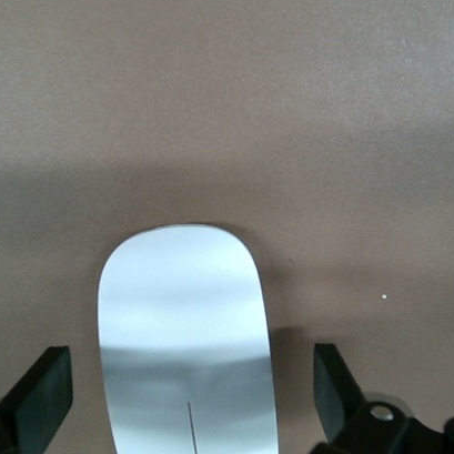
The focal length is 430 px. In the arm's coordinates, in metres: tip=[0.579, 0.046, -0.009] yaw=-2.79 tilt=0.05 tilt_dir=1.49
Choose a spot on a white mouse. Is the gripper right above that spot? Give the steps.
White mouse: pixel (187, 343)
Going straight down, the gripper lands at: (194, 355)
Error right in the picture ≈ -0.001 m
Error up in the picture ≈ 0.011 m
Picture right, in the arm's axes = (cos(yaw), sin(yaw)) = (cos(-2.79), sin(-2.79)) = (-0.939, -0.344)
Picture up, in the arm's axes = (-sin(yaw), cos(yaw)) = (0.344, -0.939)
Move = error right × picture right + error up × picture up = -0.001 × (-0.939, -0.344) + 0.011 × (0.344, -0.939) = (0.005, -0.010) m
Goal = tip + move = (0.579, 0.046) + (0.005, -0.010) = (0.584, 0.036) m
Length of the move = √(0.005² + (-0.010)²) = 0.011 m
Lined up (within 0.02 m)? 0.011 < 0.02, so yes
